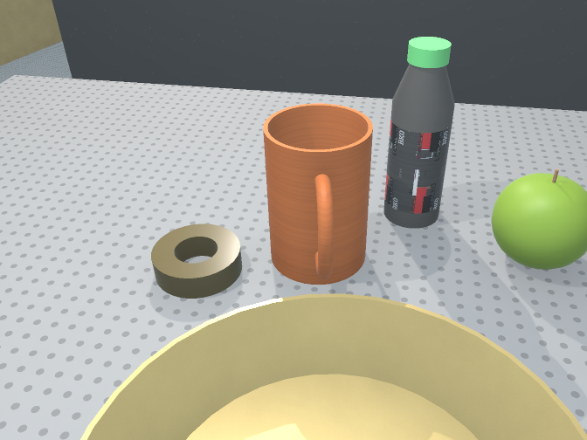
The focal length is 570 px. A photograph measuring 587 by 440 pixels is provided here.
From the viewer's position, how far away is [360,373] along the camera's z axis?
344 millimetres

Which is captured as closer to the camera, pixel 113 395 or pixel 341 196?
pixel 113 395

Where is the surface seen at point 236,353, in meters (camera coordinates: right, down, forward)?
(-0.033, 0.077, 0.333)

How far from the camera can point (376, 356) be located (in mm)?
341

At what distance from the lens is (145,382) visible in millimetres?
301

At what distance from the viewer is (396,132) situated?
0.435 metres

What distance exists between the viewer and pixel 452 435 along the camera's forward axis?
1.014 ft

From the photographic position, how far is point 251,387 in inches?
13.29

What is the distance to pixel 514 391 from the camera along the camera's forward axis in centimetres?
29.5

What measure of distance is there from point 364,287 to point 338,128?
0.387 feet

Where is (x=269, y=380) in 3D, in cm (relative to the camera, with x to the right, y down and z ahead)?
(-1.4, 9.6, 34.1)

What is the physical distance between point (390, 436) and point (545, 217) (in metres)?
0.184

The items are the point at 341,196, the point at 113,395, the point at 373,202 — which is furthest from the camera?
the point at 373,202

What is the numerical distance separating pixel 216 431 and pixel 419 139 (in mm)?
249

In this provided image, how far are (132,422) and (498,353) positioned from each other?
0.194 m

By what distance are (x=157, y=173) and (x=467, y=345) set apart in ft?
1.154

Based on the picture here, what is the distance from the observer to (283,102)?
27.07 inches

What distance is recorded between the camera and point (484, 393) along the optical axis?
1.008ft

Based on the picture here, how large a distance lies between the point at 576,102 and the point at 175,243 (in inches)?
24.66

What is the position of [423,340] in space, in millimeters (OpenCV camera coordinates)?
(75, 70, 329)

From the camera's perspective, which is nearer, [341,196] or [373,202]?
[341,196]

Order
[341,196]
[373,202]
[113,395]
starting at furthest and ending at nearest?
[373,202], [341,196], [113,395]
